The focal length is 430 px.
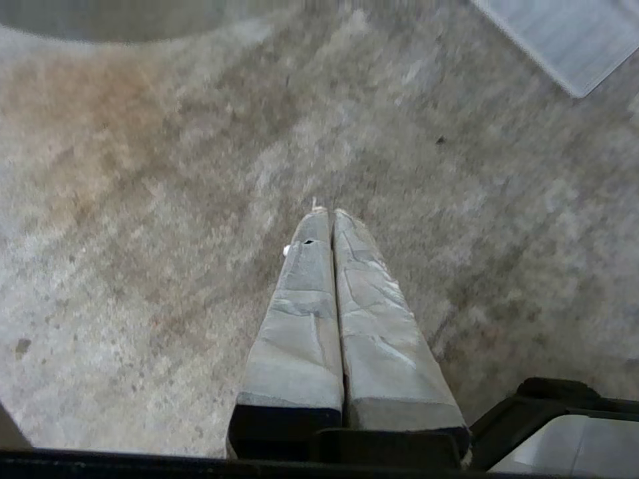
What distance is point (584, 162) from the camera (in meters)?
0.690

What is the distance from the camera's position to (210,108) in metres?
0.659

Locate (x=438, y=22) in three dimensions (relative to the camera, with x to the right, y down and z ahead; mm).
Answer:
(190, -349, 711)

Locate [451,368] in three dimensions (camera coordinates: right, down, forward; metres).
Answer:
(0.186, 0.186, 0.625)

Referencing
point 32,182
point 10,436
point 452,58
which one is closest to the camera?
point 10,436

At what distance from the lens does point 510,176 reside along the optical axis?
677 millimetres

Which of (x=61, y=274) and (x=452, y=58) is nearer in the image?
(x=61, y=274)

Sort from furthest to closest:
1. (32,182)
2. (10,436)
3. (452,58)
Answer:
(452,58)
(32,182)
(10,436)

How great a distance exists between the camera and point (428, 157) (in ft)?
2.205

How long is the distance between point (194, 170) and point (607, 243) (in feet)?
2.069

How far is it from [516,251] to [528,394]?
0.203 metres

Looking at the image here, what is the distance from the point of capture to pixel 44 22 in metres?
0.663

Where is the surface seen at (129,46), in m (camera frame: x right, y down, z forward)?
(-0.305, -0.307, 0.666)

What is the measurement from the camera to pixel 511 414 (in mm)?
414

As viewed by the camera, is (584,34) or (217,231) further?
(584,34)

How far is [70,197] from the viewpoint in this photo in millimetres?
620

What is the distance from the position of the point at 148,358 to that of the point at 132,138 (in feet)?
1.093

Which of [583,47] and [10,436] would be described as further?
[583,47]

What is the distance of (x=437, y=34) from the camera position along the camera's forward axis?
70.7 cm

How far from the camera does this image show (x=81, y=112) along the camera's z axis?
0.643 meters

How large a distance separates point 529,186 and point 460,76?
20.3 centimetres

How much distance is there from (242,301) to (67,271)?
26.2cm

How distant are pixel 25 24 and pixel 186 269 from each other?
1.587 feet
